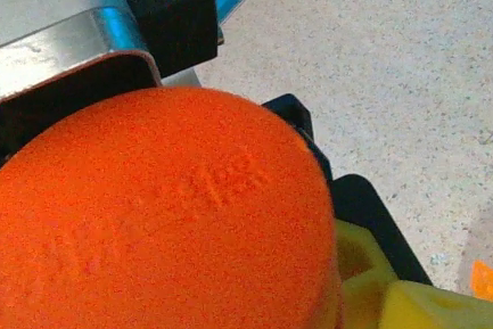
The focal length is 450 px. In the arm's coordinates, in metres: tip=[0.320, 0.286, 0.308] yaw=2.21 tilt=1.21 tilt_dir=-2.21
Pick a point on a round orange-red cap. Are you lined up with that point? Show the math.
Round orange-red cap: pixel (141, 262)
Spot straight below the gripper: (212, 304)
Gap right in the image ≈ 0.011 m, after correcting for the viewing angle (in raw pixels, the point is left of the landing spot)
Gap up in the image ≈ -0.003 m
Image right, in the arm's axes = (cos(yaw), sin(yaw)) = (cos(2.21), sin(2.21)) = (-0.597, 0.803)
Image up, in the arm's axes = (-sin(yaw), cos(yaw)) = (-0.803, -0.597)
Move = gap right × image right + gap up × image up = 0.011 × (-0.597, 0.803) + (-0.003) × (-0.803, -0.597) = (-0.004, 0.011) m
Target = tip + move = (0.320, 0.286) + (-0.004, 0.011) = (0.316, 0.297) m
Length of the move = √((-0.004)² + 0.011²) = 0.012 m
Lined up (within 0.02 m)? 0.012 < 0.02, so yes
